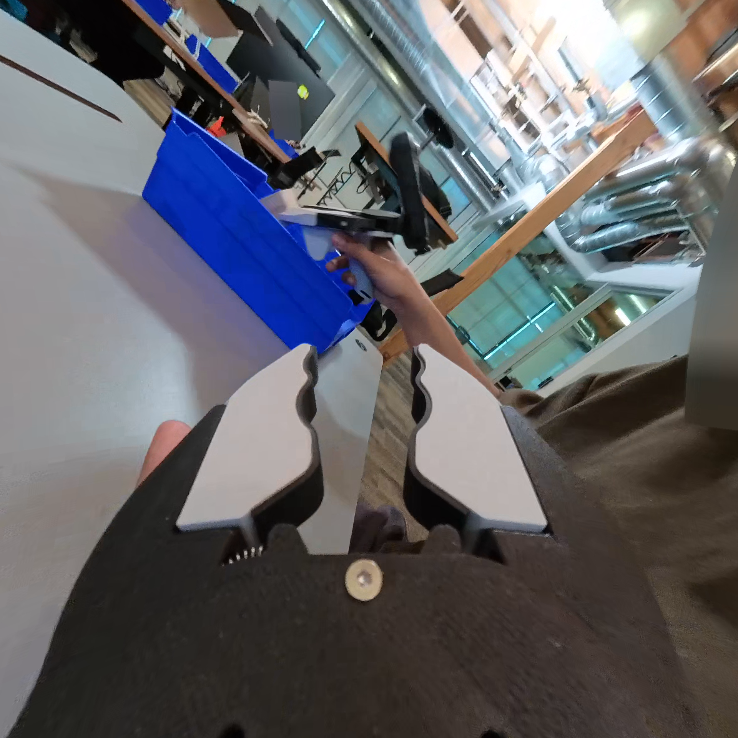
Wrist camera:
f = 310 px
1. Please compute the straight-line distance between the brown sleeve at x=619, y=459 and the grey table at x=79, y=319. Round it.
16 inches.
2. How far off is point x=381, y=432 from the blue bin at x=239, y=239? Round it.
78 inches.
3. Give me the depth of the grey table at x=79, y=319. Round it.
8 inches.
4. More than 20 inches between the camera and the brown sleeve at x=619, y=459? True or false?
False.
5. camera to point x=568, y=216 distance pls
Round it.
139 inches.
6. how far away is the blue bin at x=239, y=239 from the camera in this shot
Round it.
14 inches.
